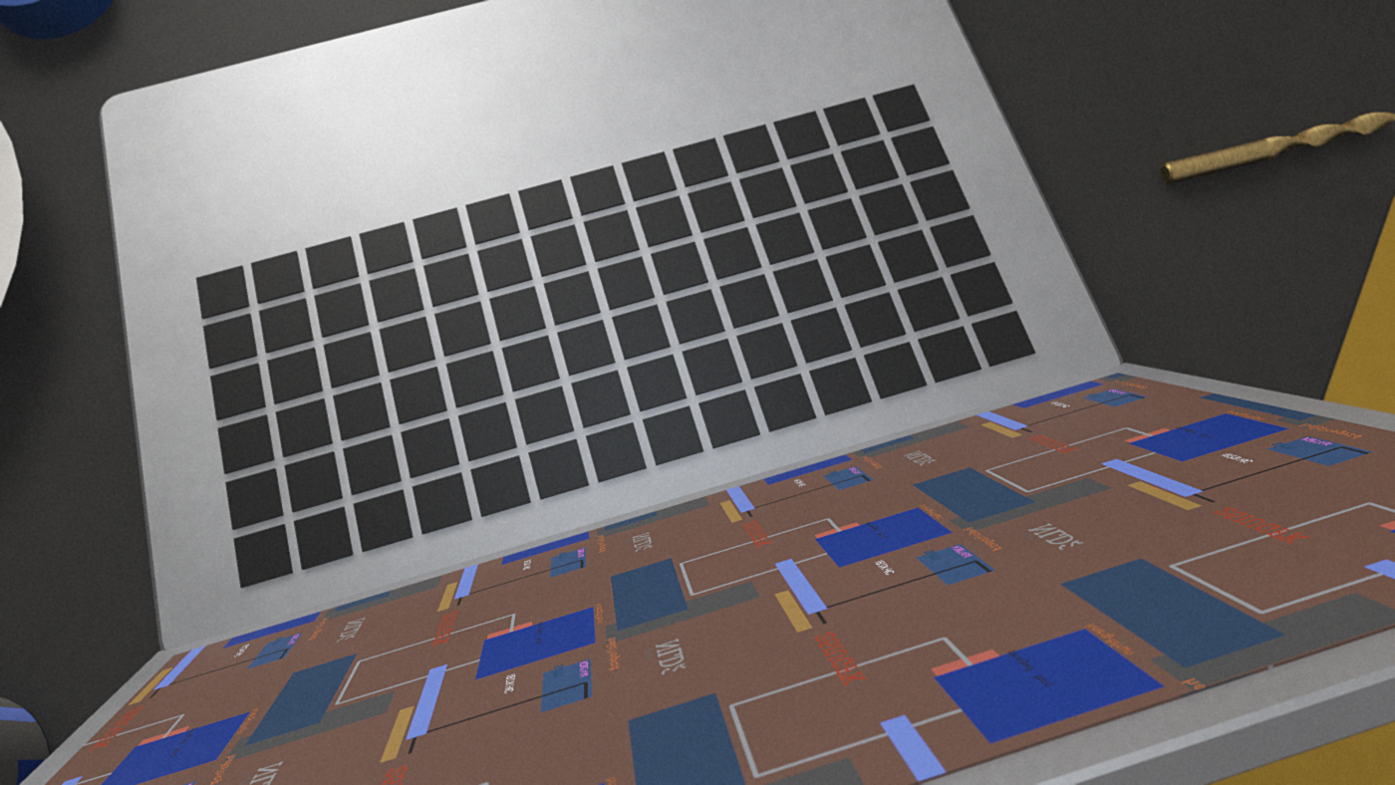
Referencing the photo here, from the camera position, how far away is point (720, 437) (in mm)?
326

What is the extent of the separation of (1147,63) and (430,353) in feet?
0.94

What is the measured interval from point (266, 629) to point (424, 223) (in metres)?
0.14

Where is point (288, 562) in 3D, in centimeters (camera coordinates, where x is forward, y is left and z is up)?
(31.5, 12.7, -5.3)

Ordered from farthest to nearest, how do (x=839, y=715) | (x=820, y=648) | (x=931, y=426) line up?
(x=931, y=426), (x=820, y=648), (x=839, y=715)

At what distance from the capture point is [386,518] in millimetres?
319

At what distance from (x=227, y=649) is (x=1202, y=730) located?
0.26 meters

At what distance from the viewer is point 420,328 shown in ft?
1.12

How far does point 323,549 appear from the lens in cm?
31.6

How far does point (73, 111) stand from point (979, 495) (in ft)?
1.20

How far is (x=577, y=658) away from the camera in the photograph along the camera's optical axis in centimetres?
21.3

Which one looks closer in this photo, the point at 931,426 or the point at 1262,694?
the point at 1262,694

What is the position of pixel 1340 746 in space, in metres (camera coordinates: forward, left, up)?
(1.176, -0.744, -0.410)

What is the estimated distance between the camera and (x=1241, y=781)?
45.89 inches

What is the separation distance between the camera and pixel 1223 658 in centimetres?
14.8

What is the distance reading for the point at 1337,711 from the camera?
13.5cm

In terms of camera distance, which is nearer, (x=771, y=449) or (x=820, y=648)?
(x=820, y=648)
